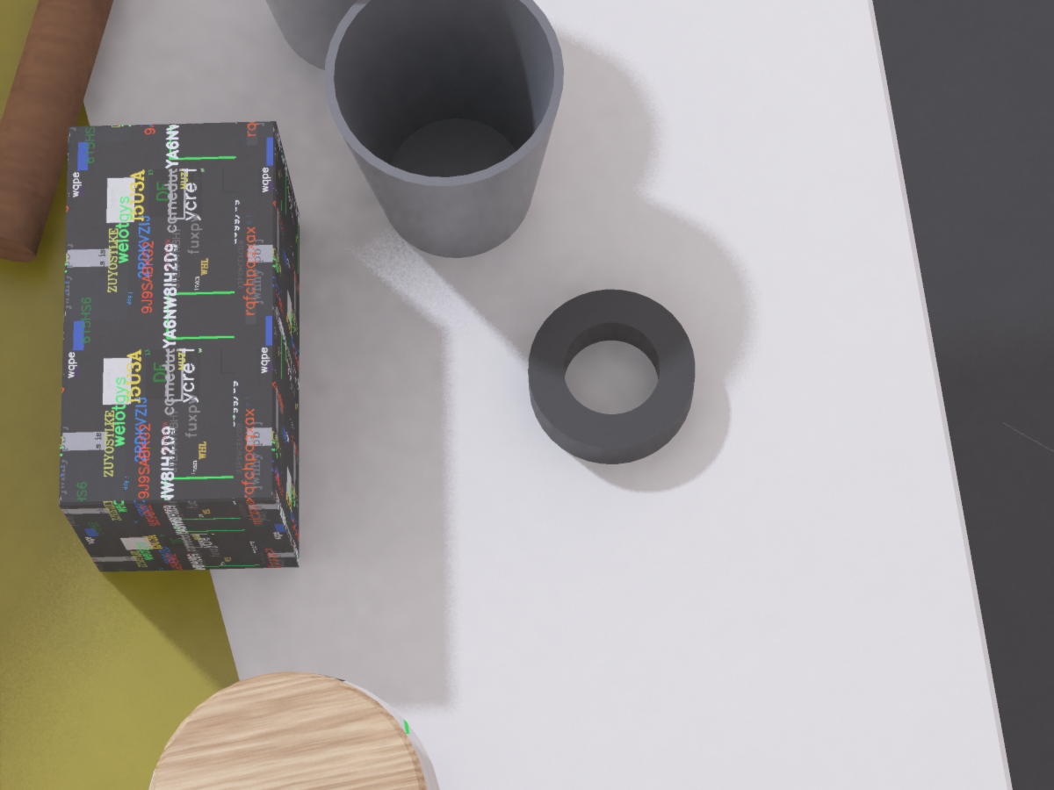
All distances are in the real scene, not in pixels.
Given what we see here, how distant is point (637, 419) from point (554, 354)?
1.39 inches

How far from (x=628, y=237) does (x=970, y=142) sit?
811 mm

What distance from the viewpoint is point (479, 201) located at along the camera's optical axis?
3.239ft

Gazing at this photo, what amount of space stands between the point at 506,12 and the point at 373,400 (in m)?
0.142

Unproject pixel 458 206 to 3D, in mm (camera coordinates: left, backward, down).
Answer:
(22, -988, -60)

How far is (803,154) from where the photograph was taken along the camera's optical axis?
106.7 centimetres

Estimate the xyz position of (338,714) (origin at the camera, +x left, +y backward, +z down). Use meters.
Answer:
(0.055, -0.896, 0.093)

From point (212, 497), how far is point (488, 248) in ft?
0.526

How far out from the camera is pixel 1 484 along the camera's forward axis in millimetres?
1036

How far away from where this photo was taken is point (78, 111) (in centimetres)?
106.1

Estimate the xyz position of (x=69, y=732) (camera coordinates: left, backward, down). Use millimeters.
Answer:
(149, -1011, 110)

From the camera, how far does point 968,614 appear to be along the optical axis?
40.06 inches

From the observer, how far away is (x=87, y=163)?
3.209 feet

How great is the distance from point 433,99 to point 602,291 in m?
0.090

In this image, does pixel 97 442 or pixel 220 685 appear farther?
pixel 220 685

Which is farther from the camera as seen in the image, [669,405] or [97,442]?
[669,405]

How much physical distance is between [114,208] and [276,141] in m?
0.055

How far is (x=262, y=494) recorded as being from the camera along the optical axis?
0.945 meters

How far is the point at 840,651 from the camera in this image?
101.4 cm

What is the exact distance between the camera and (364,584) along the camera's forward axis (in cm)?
102.4

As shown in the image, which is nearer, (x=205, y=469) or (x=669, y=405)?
(x=205, y=469)
